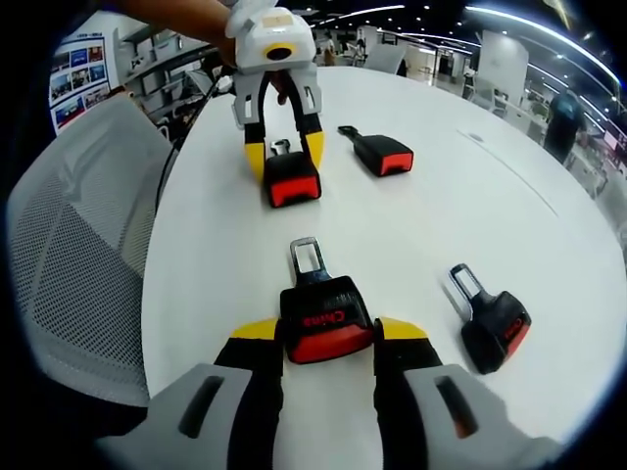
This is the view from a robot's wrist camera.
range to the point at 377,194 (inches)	8.2
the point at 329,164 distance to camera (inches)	9.8
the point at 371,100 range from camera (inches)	19.2
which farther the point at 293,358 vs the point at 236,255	point at 236,255
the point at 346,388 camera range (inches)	3.8
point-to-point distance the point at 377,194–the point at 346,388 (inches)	7.0
